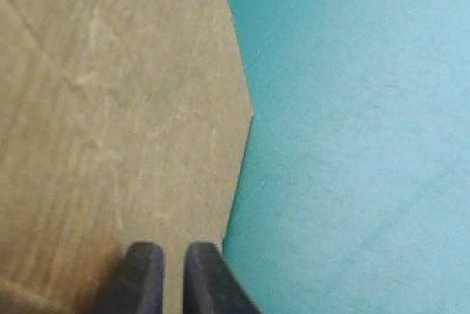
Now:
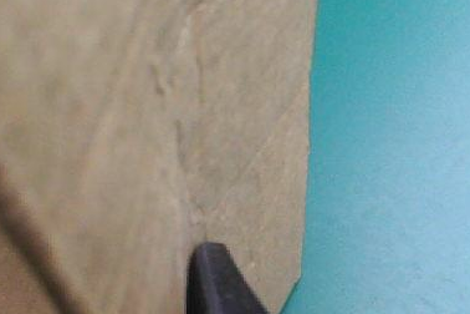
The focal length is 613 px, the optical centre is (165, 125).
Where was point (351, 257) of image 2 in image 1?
[309, 83]
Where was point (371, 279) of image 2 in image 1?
[328, 98]
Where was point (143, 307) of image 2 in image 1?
moved
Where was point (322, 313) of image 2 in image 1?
[291, 133]
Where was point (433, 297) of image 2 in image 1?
[381, 102]
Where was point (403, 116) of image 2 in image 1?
out of view
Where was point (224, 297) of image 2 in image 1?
on the gripper
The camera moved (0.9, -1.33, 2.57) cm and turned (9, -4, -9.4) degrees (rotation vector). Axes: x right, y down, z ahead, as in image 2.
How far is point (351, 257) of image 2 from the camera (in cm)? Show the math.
In image 1: (309, 83)
Lens distortion: small
Without the rotation = (309, 83) rotated by (-9, 4, 9.4) degrees = (353, 208)
Parallax in y = 208 − 257 = -49 px
Pixels from centre = 208 − 125 = 83 px
Depth = (focal length × move down − pixels from centre × move ahead) / parallax = (613 × (-1.33) − 83 × 2.57) / (-49) = (-815.29 − 213.31) / (-49) = -1028.6 / (-49) = 21.0 cm
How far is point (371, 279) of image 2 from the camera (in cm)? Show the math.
In image 1: (328, 98)
Lens distortion: small
Without the rotation = (328, 98) rotated by (-9, 4, 9.4) degrees = (371, 226)
Parallax in y = 226 − 279 = -53 px
Pixels from centre = 226 − 125 = 101 px
Depth = (focal length × move down − pixels from centre × move ahead) / parallax = (613 × (-1.33) − 101 × 2.57) / (-53) = (-815.29 − 259.57) / (-53) = -1074.86 / (-53) = 20.3 cm
